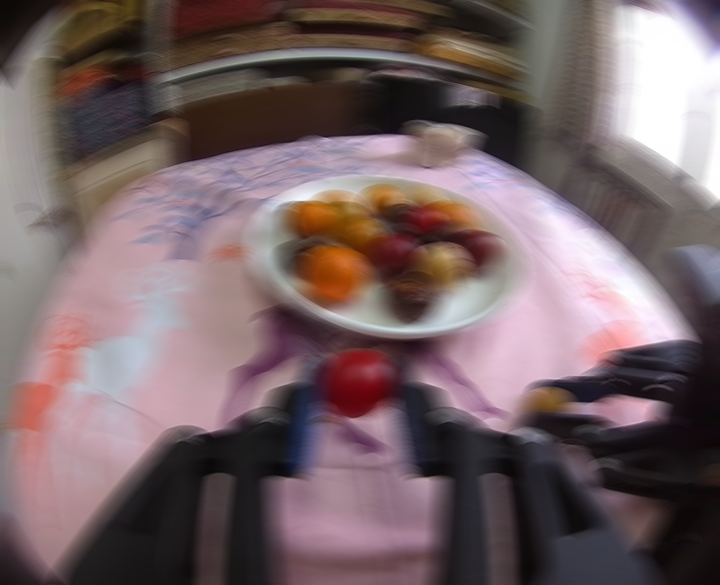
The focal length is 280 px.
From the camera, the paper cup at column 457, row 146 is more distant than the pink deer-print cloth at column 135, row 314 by 26.2 centimetres.
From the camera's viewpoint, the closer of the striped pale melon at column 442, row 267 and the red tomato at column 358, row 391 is the red tomato.
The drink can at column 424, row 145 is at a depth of 45.6 centimetres.
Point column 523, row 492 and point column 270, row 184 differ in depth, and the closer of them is point column 523, row 492.
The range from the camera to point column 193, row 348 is 18.5 centimetres.
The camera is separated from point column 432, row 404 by 8.6 centimetres.
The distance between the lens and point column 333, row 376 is 10.6 centimetres.
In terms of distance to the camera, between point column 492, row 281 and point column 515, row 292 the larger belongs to point column 492, row 281.
